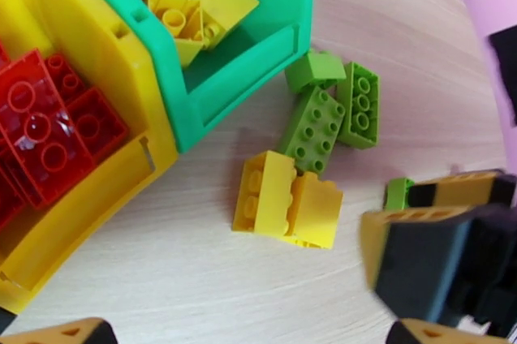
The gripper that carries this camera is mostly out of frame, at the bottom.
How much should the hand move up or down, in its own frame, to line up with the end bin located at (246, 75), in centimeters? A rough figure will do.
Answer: 5 up
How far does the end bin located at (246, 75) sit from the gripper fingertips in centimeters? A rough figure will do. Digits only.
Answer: 14
